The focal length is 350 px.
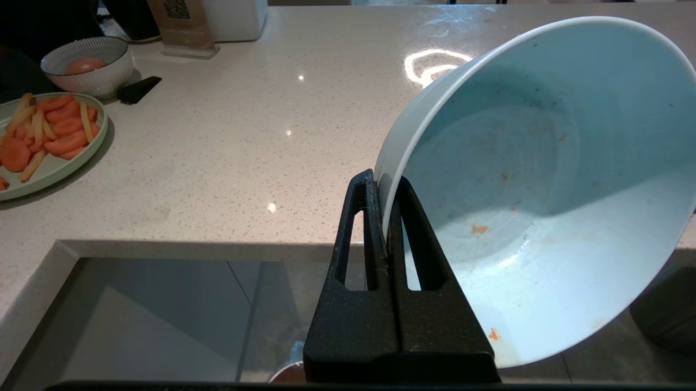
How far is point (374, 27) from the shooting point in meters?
0.661

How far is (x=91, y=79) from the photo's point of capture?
0.468 m

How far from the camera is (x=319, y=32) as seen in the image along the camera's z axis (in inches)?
25.62

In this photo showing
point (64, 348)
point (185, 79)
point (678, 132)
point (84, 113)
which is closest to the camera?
point (678, 132)

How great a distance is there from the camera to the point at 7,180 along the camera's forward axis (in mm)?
408

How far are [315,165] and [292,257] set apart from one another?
11.5cm

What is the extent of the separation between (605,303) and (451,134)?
0.117m

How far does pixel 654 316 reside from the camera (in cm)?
101.8

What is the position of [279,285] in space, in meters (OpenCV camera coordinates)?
(-0.227, 0.282, 1.170)

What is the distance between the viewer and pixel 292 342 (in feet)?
3.452

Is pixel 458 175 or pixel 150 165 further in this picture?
pixel 150 165

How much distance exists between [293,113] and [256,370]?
2.704 feet

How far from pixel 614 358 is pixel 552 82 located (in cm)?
119.8

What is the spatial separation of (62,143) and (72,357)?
252 mm

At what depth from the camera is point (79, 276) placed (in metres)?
0.403

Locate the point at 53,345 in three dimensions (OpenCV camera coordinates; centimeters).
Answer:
(-31.2, 15.3, 36.9)

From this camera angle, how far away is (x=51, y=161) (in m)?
0.422

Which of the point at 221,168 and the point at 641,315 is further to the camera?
the point at 641,315

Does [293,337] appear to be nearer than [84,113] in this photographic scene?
No

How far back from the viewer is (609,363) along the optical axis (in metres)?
1.002

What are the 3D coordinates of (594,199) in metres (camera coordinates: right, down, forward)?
(0.136, -0.001, 0.191)

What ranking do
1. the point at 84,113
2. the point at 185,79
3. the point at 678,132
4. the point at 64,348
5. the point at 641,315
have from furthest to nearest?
the point at 641,315 → the point at 185,79 → the point at 84,113 → the point at 64,348 → the point at 678,132

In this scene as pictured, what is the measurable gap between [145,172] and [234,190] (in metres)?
0.116
